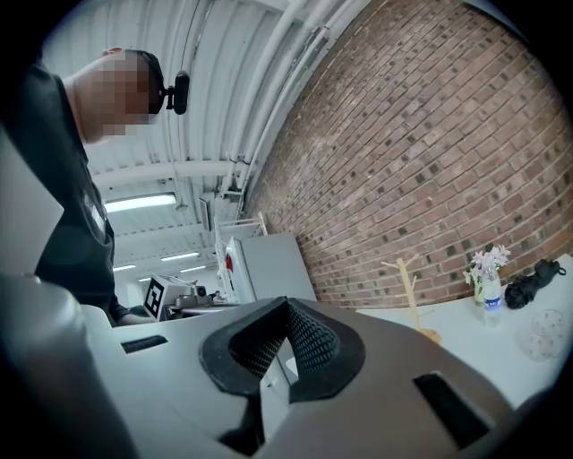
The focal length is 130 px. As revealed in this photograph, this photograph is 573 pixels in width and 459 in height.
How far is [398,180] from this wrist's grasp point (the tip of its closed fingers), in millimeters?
764

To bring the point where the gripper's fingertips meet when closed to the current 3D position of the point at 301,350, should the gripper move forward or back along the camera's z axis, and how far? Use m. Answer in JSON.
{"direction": "back", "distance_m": 0.028}

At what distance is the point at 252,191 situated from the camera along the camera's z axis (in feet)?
7.143

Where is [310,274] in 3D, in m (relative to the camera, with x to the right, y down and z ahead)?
(0.216, 0.398, 1.219)

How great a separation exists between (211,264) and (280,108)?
12.638 ft

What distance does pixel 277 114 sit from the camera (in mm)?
1127

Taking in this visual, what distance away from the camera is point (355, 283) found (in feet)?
2.694

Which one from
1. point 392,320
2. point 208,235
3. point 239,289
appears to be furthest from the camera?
point 208,235

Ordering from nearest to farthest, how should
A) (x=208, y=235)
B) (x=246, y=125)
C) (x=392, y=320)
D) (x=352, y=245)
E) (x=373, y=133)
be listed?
1. (x=392, y=320)
2. (x=373, y=133)
3. (x=352, y=245)
4. (x=246, y=125)
5. (x=208, y=235)

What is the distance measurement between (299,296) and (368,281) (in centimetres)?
52.8

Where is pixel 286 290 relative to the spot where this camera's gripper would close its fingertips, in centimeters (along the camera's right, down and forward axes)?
(-0.1, 39.2, 87.0)

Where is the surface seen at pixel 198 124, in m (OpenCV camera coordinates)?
(-1.055, -1.285, 1.176)

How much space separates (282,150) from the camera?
1.298 metres

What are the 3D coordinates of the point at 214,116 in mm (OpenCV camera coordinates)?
(-839, -1343, 1161)

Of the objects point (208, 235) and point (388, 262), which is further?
point (208, 235)

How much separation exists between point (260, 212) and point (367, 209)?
1.361 metres

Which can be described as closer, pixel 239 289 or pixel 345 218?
pixel 345 218

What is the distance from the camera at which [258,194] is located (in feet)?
6.460

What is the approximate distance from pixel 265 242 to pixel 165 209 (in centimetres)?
261.6

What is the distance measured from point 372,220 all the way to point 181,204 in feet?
7.874

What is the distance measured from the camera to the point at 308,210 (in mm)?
1123

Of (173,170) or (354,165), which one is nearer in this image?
(354,165)

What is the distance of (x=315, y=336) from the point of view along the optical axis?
0.069 meters

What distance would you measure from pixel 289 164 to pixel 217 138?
1.102 m

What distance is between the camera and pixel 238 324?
0.230ft

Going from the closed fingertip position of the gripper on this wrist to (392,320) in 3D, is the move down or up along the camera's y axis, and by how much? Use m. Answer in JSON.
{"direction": "down", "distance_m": 0.392}

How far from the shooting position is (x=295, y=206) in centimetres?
125.7
